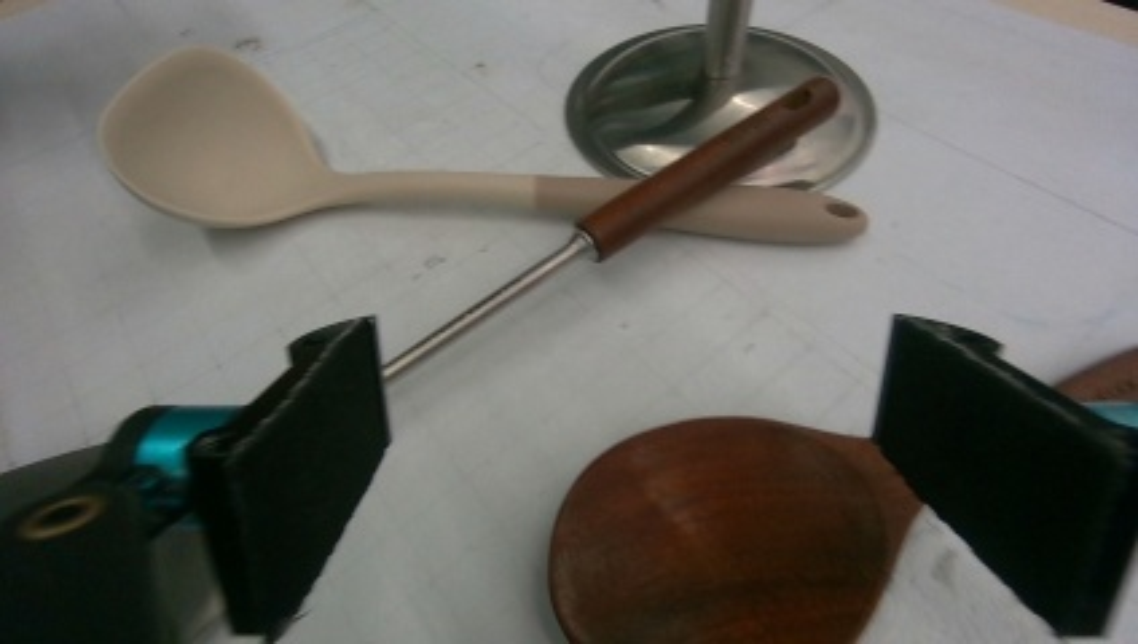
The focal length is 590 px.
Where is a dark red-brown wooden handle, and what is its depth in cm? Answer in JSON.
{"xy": [755, 140], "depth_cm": 21.9}
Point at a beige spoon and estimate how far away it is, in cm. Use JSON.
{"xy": [210, 154], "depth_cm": 25.6}
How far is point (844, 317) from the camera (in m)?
0.209
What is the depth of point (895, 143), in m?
0.262
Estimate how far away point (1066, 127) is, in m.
0.260
